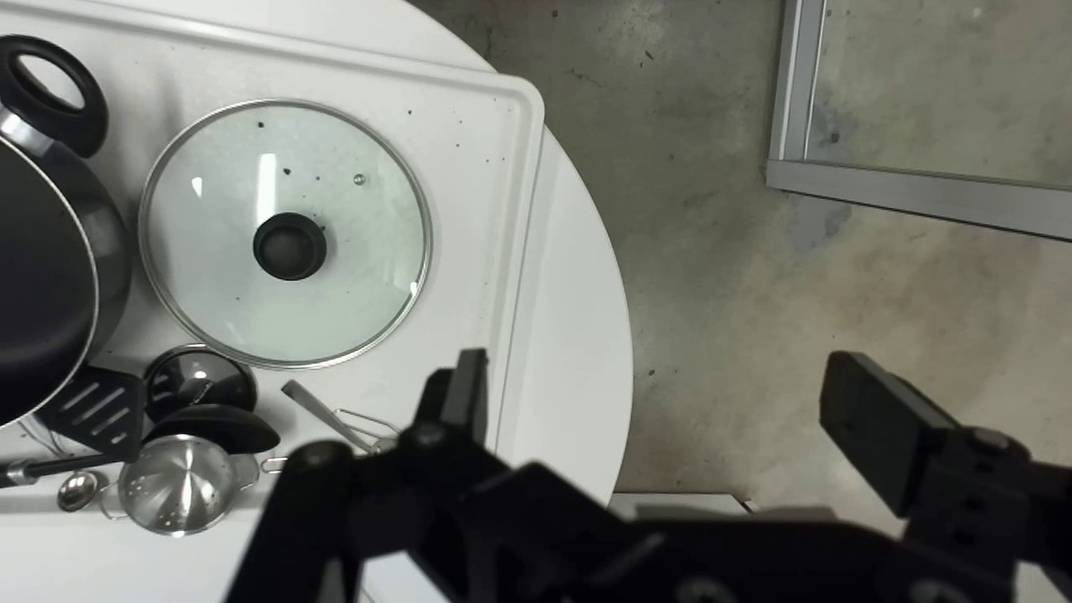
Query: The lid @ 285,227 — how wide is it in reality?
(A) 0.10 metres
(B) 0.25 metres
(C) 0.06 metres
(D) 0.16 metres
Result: B
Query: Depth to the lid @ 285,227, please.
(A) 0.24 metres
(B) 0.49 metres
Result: B
